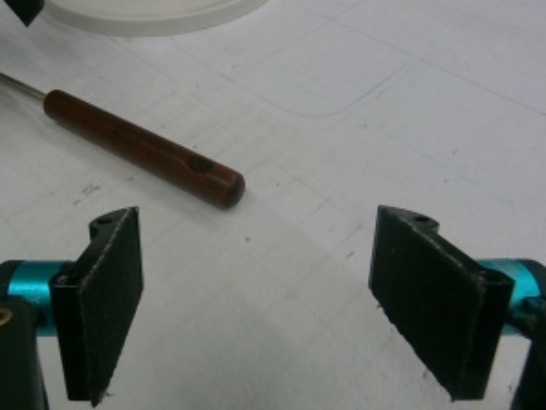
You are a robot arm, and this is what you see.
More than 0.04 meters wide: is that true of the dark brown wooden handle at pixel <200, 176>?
No.
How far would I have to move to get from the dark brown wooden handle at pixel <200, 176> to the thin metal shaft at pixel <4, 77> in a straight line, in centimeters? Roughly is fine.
About 16 centimeters.
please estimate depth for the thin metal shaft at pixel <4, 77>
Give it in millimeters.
About 250 millimeters.
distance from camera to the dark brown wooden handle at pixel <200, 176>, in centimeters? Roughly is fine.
About 18 centimeters.
